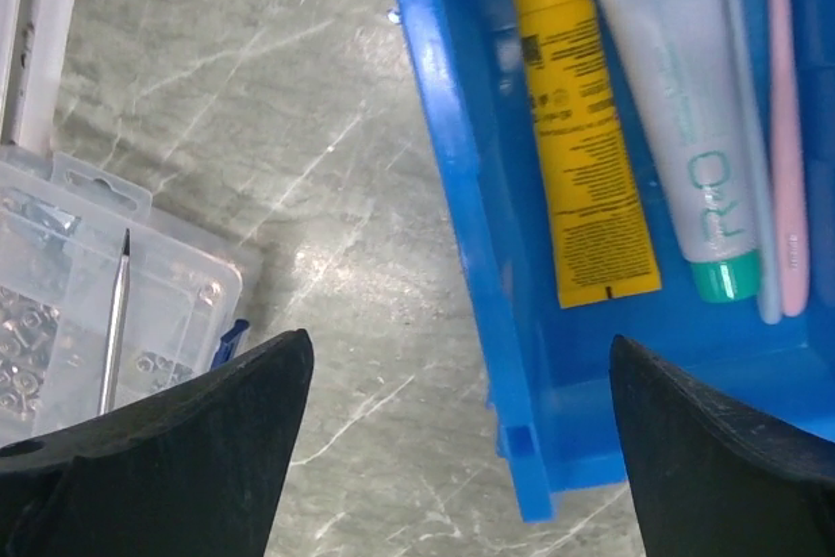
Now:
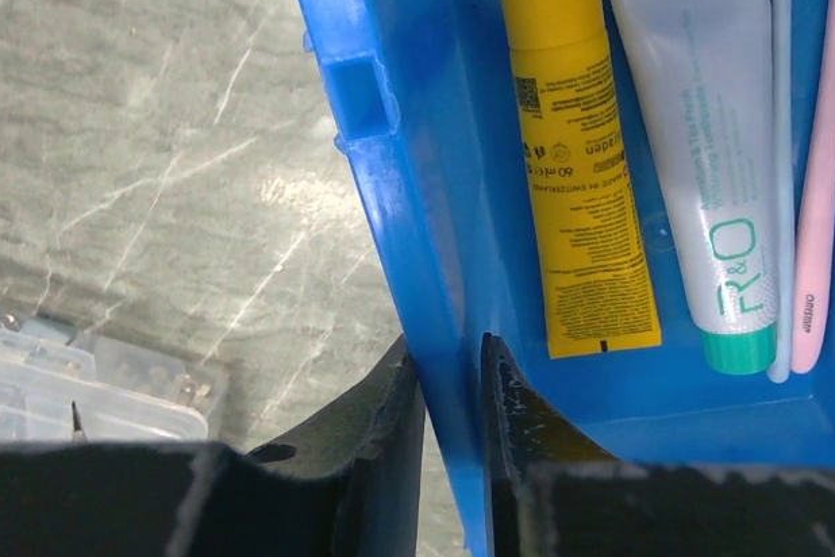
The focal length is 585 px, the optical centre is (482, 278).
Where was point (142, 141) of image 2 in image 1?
[233, 14]
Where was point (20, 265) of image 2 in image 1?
[93, 128]
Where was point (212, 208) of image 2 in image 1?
[282, 84]
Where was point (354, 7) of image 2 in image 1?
out of view
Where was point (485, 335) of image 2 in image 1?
moved
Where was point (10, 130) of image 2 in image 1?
out of view
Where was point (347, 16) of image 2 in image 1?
out of view
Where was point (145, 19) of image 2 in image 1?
out of view
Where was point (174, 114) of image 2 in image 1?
out of view
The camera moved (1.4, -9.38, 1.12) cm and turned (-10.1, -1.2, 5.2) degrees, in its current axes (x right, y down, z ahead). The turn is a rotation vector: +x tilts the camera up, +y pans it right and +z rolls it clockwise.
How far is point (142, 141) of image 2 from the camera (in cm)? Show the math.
In image 1: (233, 14)
Lens distortion: small
Corrected for the turn = (233, 14) rotated by (10.1, 1.2, -5.2) degrees = (194, -92)
Parallax in y = -92 − 141 = -233 px
Pixels from centre = -92 − 278 = -370 px
Depth = (focal length × move down − pixels from centre × move ahead) / parallax = (585 × (-9.38) − (-370) × 1.12) / (-233) = (-5487.3 − (-414.4)) / (-233) = -5072.9 / (-233) = 21.8 cm
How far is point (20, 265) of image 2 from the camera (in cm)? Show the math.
In image 1: (93, 128)
Lens distortion: small
Corrected for the turn = (93, 128) rotated by (10.1, 1.2, -5.2) degrees = (71, 53)
Parallax in y = 53 − 265 = -212 px
Pixels from centre = 53 − 278 = -225 px
Depth = (focal length × move down − pixels from centre × move ahead) / parallax = (585 × (-9.38) − (-225) × 1.12) / (-212) = (-5487.3 − (-252)) / (-212) = -5235.3 / (-212) = 24.7 cm
